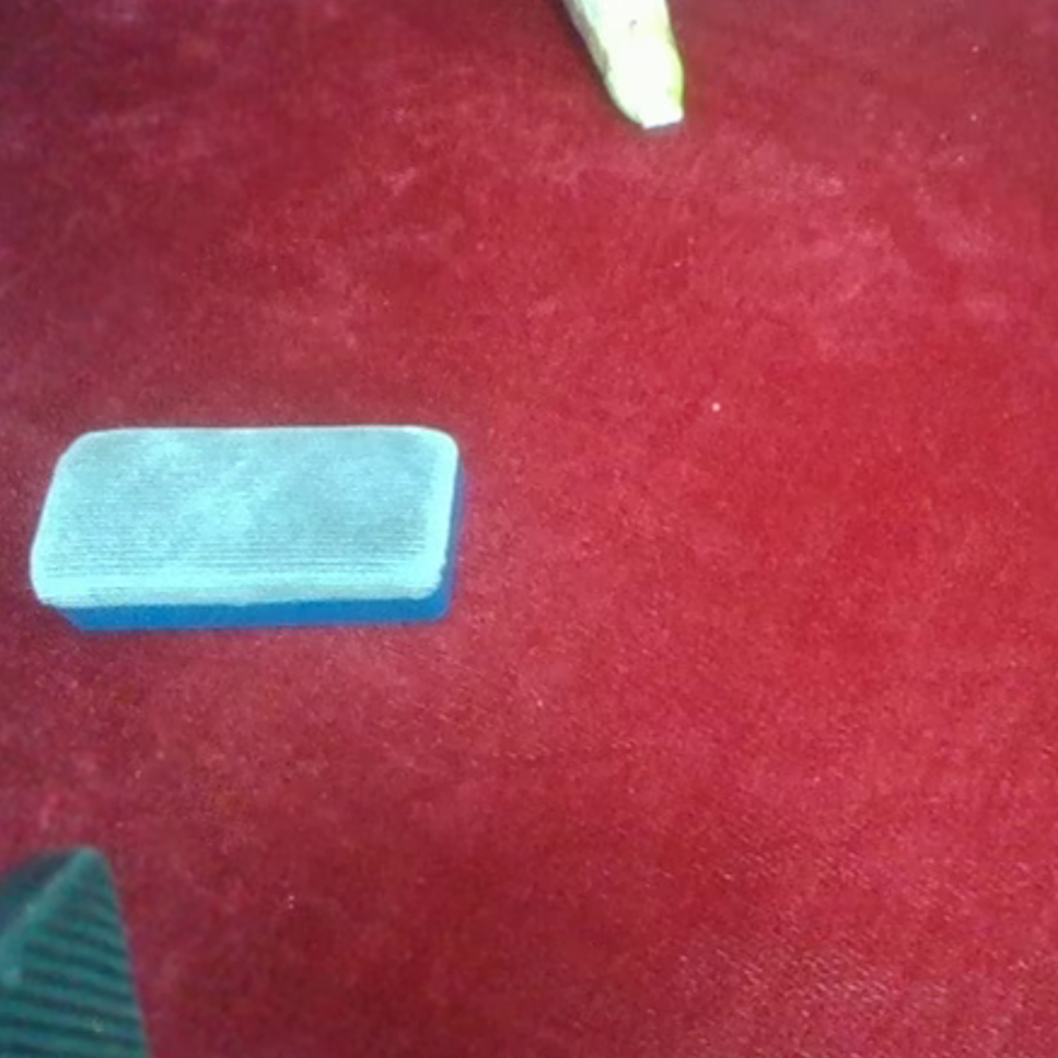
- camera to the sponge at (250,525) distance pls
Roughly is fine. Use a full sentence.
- The estimated depth of the sponge at (250,525) from the camera is 39 centimetres.
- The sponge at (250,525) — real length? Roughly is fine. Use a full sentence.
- The longest visible dimension of the sponge at (250,525) is 11 centimetres.
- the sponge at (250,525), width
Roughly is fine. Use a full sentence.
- The estimated width of the sponge at (250,525) is 5 centimetres.
